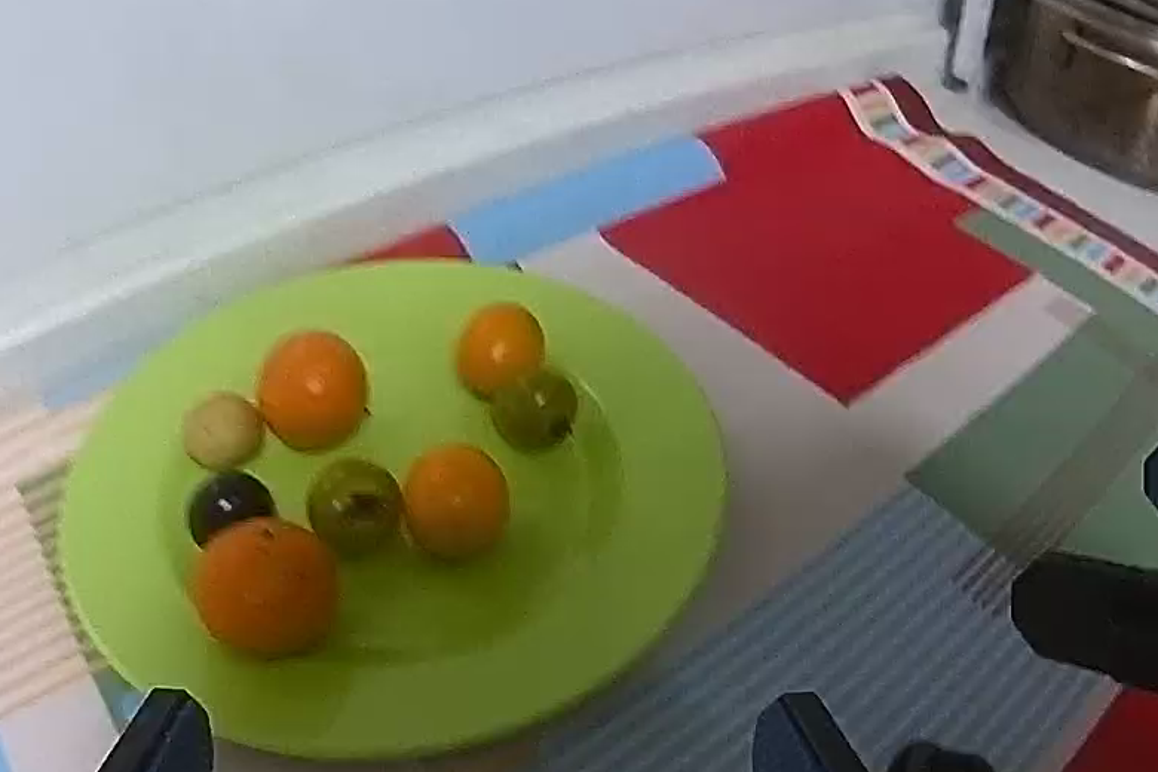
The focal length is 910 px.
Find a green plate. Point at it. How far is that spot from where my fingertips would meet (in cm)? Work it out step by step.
Where the fingertips would meet: pixel (480, 704), depth: about 13.1 cm
Green plate: pixel (438, 655), depth: about 25.1 cm
Forward = object depth - fingertip depth = 25.1 - 13.1 = 12.0 cm
Right of the fingertips: about -1.2 cm
Down from the fingertips: about 1.8 cm
Straight-line distance = sqrt(forward^2 + right^2 + down^2) = sqrt(12.0^2 + (-1.2)^2 + 1.8^2) = 12.2 cm
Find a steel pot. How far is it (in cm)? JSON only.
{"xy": [1124, 92], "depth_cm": 43.7}
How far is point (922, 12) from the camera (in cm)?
53.7
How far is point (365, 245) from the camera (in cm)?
38.1
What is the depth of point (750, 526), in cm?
28.9
